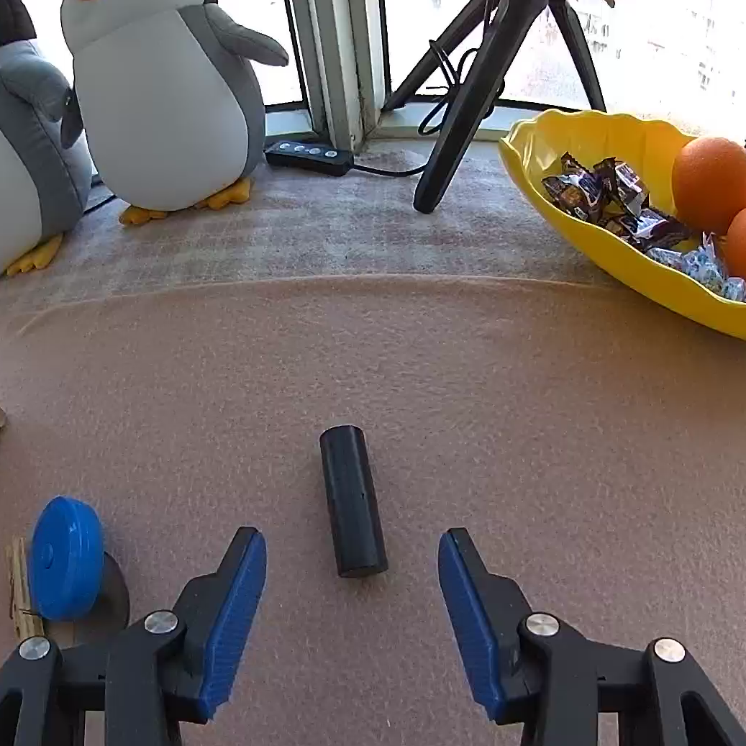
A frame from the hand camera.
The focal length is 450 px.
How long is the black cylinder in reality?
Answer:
5.3 cm.
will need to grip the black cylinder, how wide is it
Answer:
1.6 cm.
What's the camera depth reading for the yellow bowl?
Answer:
22.1 cm.
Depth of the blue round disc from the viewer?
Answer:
13.1 cm.
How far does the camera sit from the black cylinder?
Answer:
14.3 cm.
